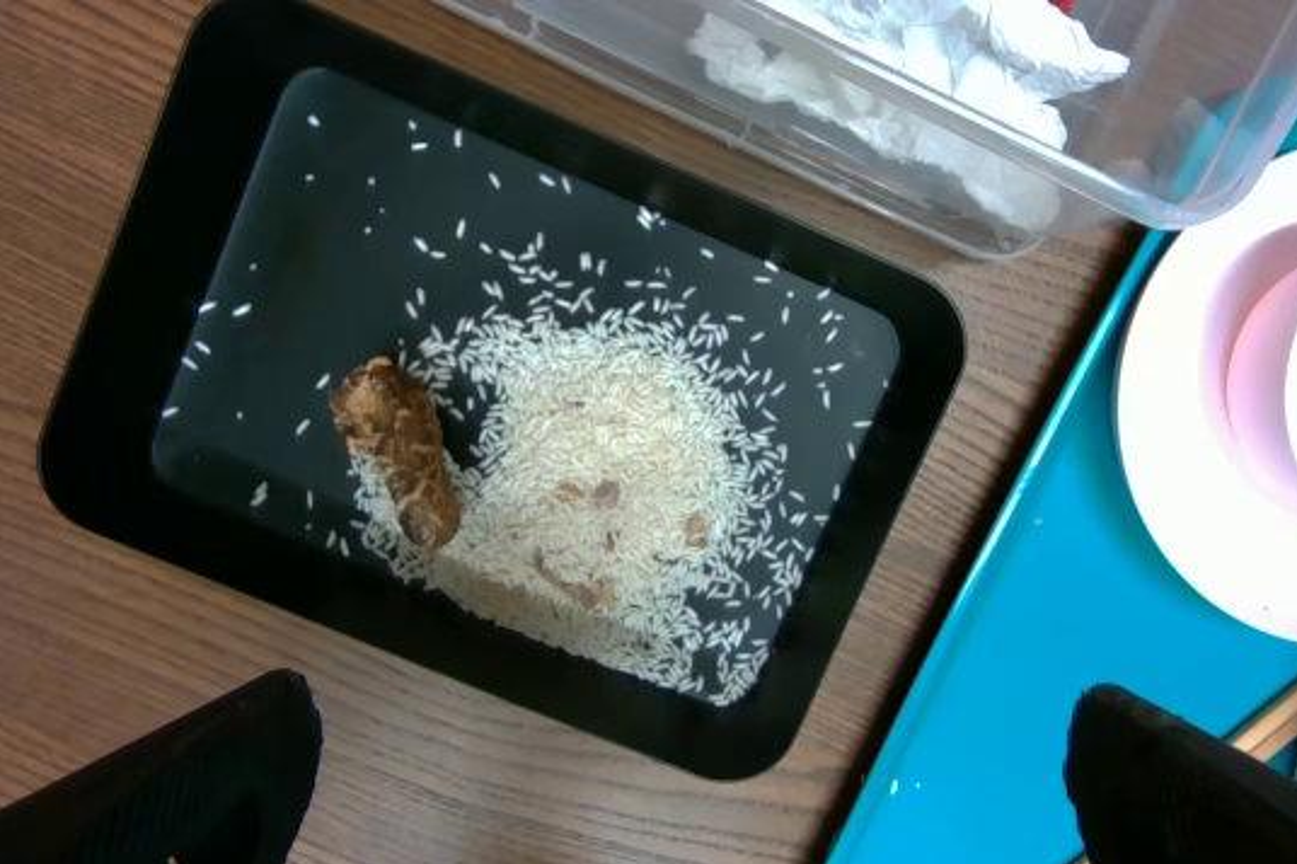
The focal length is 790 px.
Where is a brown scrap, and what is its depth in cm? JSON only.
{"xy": [381, 402], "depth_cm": 27.0}
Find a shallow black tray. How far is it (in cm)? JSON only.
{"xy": [262, 39], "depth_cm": 26.0}
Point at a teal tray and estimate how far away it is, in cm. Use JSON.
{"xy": [1078, 615], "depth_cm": 30.9}
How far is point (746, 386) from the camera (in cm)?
29.5
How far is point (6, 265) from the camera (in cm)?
28.7
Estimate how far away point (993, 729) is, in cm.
31.2
